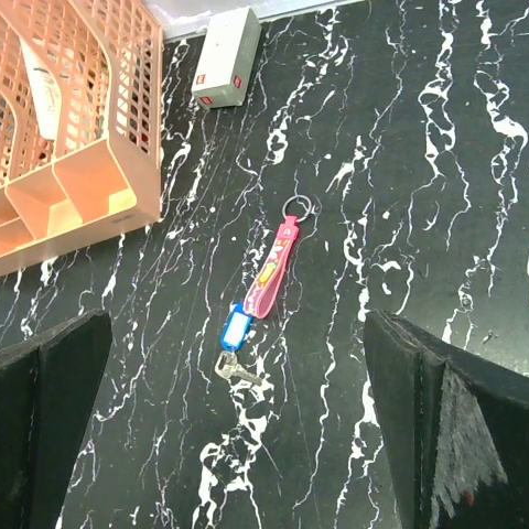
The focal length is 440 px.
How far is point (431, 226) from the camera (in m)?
0.365
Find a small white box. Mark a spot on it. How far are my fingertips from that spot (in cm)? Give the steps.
Where the fingertips would meet: pixel (236, 317), depth ≈ 14.9 cm
Small white box: pixel (220, 82), depth ≈ 48.5 cm
Ahead = object depth - fingertip depth = 48.5 - 14.9 = 33.6 cm
Right of the fingertips ≈ -3.5 cm
Down from the fingertips ≈ -22.6 cm
Distance = √(ahead² + right² + down²) = √(33.6² + (-3.5)² + (-22.6)²) = 40.6 cm
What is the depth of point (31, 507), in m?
0.091
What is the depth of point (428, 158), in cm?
38.4
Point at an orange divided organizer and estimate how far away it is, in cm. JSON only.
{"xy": [22, 198], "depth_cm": 52.8}
